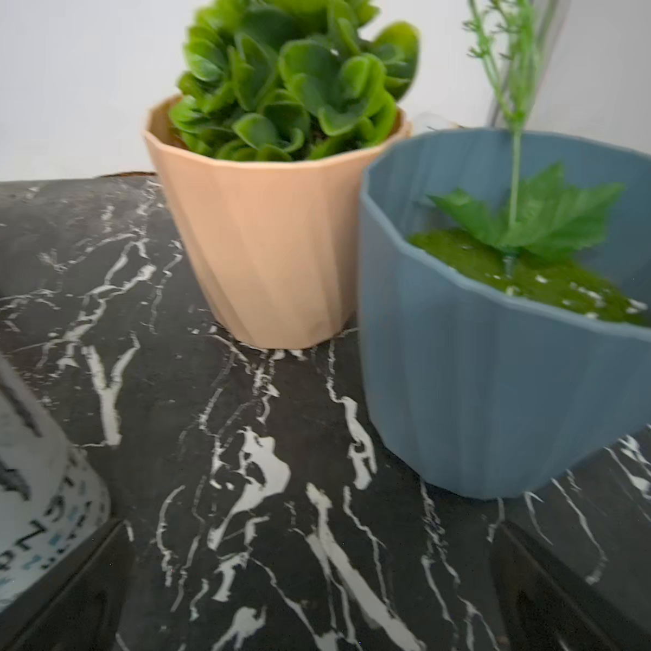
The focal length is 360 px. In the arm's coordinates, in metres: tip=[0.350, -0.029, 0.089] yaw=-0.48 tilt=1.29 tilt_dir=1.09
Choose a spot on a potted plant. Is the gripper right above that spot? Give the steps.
Potted plant: pixel (274, 129)
Where the gripper would land: (309, 614)
Error right in the image ≈ -0.018 m
Error up in the image ≈ 0.137 m
Image right, in the arm's axes = (cos(yaw), sin(yaw)) = (cos(-0.48), sin(-0.48)) = (0.887, -0.462)
Image up, in the arm's axes = (-sin(yaw), cos(yaw)) = (0.462, 0.887)
Move = error right * image right + error up * image up = -0.018 * (0.887, -0.462) + 0.137 * (0.462, 0.887) = (0.047, 0.130) m
Target = tip + move = (0.350, -0.029) + (0.047, 0.130) = (0.397, 0.101) m
Length of the move = sqrt(0.047^2 + 0.130^2) = 0.138 m
Lined up (within 0.02 m)? 0.138 >= 0.02, so no
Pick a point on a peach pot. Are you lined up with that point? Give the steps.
Peach pot: pixel (267, 220)
Where the gripper would land: (309, 614)
Error right in the image ≈ -0.022 m
Error up in the image ≈ 0.114 m
Image right, in the arm's axes = (cos(yaw), sin(yaw)) = (cos(-0.48), sin(-0.48)) = (0.887, -0.462)
Image up, in the arm's axes = (-sin(yaw), cos(yaw)) = (0.462, 0.887)
Move = error right * image right + error up * image up = -0.022 * (0.887, -0.462) + 0.114 * (0.462, 0.887) = (0.033, 0.111) m
Target = tip + move = (0.350, -0.029) + (0.033, 0.111) = (0.383, 0.082) m
Length of the move = sqrt(0.033^2 + 0.111^2) = 0.116 m
Lined up (within 0.02 m)? 0.116 >= 0.02, so no
